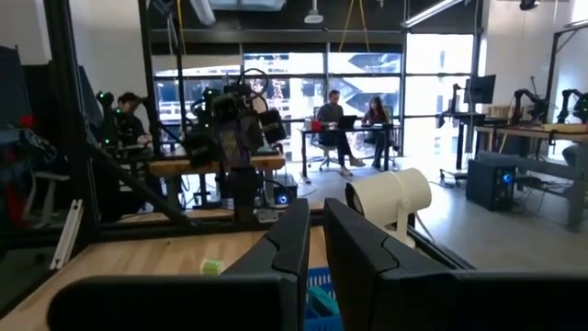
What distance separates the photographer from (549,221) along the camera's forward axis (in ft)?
8.850

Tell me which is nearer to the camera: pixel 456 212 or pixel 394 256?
pixel 394 256

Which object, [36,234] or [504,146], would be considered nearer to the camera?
[36,234]

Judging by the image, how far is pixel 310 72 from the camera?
14.170 feet

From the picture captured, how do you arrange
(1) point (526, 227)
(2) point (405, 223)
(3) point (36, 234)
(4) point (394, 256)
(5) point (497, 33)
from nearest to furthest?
1. (4) point (394, 256)
2. (2) point (405, 223)
3. (3) point (36, 234)
4. (1) point (526, 227)
5. (5) point (497, 33)

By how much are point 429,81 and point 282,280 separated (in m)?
5.018

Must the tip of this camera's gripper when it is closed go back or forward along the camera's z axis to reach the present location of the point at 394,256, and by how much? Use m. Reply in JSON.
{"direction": "back", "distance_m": 0.045}

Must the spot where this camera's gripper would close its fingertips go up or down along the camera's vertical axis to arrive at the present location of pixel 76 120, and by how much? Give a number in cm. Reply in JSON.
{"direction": "up", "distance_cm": 10.8}

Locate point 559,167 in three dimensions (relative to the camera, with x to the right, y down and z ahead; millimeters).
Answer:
(2334, 46, 2587)

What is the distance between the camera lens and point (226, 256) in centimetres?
61.5

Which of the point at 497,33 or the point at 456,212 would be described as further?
the point at 497,33

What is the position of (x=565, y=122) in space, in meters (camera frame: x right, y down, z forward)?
(2.742, -0.399, 2.968)

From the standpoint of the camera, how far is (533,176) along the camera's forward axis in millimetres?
2977

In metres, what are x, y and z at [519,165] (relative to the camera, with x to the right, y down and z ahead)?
(2.219, 0.024, 2.889)

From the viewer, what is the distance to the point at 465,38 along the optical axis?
4.376 m

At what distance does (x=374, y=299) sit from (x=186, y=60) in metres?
4.352

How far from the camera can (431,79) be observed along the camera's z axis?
14.592 ft

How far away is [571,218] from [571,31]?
7.150 feet

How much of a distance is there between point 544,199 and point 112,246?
3720 mm

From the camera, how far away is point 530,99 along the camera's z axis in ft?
10.864

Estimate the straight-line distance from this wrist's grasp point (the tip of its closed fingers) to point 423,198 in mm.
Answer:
555

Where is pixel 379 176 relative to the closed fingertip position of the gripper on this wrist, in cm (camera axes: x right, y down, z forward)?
(17.0, 0.9, 50.7)

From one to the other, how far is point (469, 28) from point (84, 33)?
198.36 inches

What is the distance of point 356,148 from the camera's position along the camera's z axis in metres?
4.101

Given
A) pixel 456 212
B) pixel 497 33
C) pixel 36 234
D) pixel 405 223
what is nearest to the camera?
pixel 405 223

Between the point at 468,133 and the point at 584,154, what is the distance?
4.088 ft

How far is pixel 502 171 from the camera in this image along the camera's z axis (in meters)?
2.914
